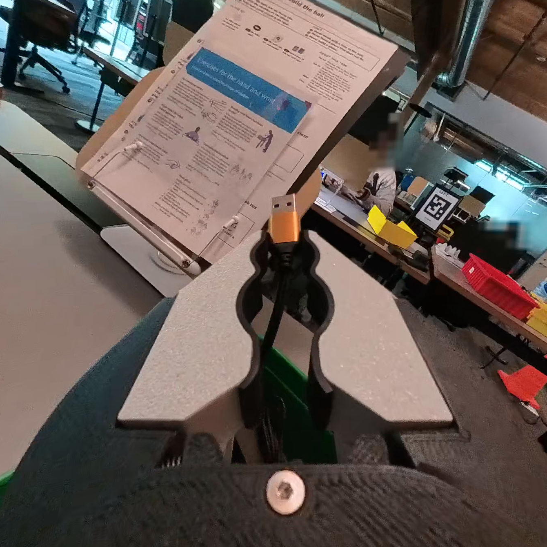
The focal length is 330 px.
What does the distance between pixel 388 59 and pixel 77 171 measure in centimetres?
50.2

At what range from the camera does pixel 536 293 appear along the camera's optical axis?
1.885 meters

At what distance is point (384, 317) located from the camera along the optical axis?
0.087 meters

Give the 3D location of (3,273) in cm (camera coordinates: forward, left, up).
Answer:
(42.1, 33.2, 0.0)

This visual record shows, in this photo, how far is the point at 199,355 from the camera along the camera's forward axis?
78 mm

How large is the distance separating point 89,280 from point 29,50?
14.652ft

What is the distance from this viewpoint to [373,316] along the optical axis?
0.087 metres

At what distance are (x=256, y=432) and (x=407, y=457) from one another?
1.110ft

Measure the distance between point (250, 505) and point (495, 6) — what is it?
5.927 m

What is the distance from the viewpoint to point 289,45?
0.499 m

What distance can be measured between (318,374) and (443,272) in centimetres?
168.8

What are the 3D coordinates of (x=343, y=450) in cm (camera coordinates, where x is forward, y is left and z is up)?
(7.6, -1.6, -4.0)

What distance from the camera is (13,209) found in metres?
0.523

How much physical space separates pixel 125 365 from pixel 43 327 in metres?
0.389

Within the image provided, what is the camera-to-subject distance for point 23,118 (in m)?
0.799

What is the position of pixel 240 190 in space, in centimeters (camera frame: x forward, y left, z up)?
(46.2, 4.4, 11.7)

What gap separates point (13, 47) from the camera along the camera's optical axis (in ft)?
8.992

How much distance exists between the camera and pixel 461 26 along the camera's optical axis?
12.230 ft
